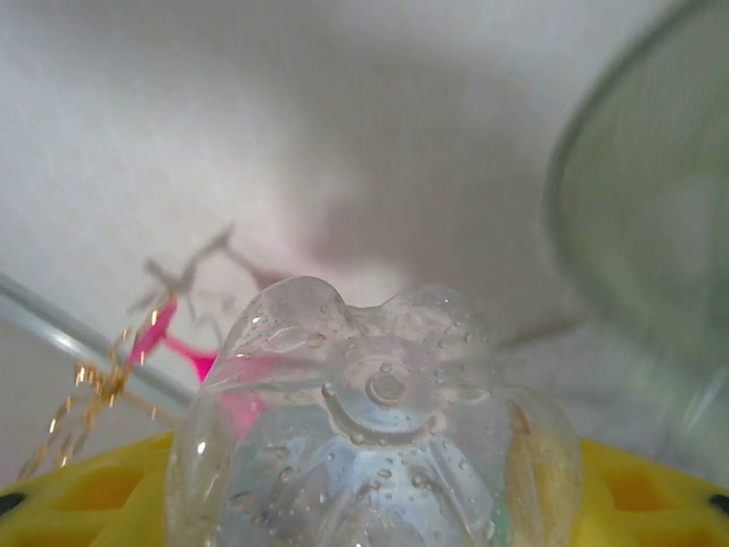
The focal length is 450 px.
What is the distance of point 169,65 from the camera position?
0.37m

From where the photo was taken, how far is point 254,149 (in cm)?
41.3

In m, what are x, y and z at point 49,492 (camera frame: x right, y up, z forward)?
(-0.044, -0.030, 0.062)

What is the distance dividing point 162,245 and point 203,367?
0.550 ft

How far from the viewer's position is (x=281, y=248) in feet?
1.64

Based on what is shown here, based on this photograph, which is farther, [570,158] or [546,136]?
[546,136]

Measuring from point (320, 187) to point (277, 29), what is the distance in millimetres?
141

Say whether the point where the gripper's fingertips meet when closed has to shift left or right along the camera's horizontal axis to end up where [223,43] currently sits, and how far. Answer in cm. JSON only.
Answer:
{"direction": "left", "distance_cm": 11.0}

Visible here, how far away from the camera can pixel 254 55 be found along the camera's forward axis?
0.35 meters

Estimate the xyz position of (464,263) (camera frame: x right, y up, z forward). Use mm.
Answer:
(104, 14, 466)

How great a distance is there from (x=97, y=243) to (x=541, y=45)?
53.5cm

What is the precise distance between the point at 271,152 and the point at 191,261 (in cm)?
21.0

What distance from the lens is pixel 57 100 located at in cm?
41.6

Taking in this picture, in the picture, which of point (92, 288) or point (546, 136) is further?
point (92, 288)

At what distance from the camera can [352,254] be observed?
0.49 metres

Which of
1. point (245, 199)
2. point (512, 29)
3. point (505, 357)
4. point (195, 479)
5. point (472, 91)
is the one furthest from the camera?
point (505, 357)

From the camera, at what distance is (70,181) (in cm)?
49.0

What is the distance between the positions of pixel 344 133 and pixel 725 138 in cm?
26.1

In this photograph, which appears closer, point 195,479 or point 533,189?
point 195,479

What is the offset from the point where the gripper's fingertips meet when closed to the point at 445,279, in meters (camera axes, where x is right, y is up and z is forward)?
(0.088, 0.033, 0.395)

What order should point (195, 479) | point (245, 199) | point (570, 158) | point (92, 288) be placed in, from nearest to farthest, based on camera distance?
point (195, 479) → point (570, 158) → point (245, 199) → point (92, 288)

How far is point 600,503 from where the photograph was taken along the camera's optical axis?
62 millimetres

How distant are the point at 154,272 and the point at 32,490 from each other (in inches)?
22.27

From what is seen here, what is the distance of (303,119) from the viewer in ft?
1.25

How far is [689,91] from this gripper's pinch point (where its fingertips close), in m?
0.25

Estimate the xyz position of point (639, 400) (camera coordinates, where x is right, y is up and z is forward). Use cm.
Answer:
(24.2, -10.8, 39.0)

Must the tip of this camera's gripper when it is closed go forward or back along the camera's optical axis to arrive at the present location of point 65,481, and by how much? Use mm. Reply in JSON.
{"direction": "back", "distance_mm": 28}
